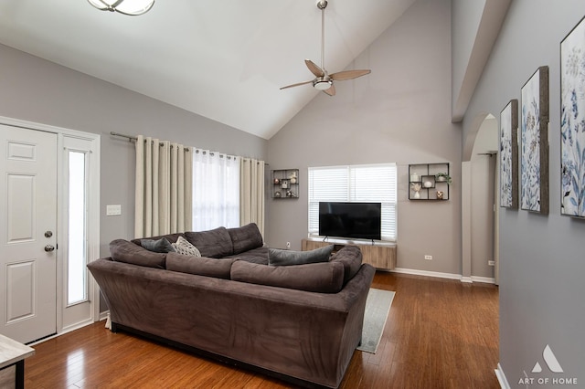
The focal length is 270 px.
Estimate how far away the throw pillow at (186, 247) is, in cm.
356.4
